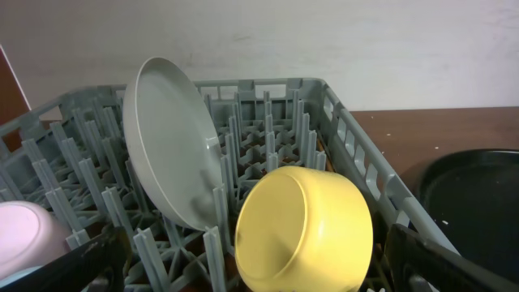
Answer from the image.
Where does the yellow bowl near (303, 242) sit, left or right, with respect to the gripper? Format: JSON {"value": "right"}
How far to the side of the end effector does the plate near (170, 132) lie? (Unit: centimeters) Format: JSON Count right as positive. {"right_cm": -10.0}
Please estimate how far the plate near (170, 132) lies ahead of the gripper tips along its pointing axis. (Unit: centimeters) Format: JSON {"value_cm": 20.0}
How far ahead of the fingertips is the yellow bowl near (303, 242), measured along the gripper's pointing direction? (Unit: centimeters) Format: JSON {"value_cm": 5.3}
